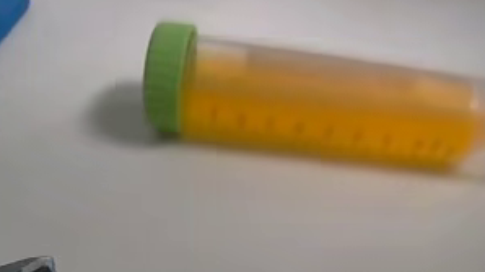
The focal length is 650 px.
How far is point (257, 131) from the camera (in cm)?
19.7
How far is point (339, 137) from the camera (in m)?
0.195
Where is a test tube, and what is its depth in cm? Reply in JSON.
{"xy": [214, 90], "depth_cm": 19.5}
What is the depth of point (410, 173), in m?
0.196
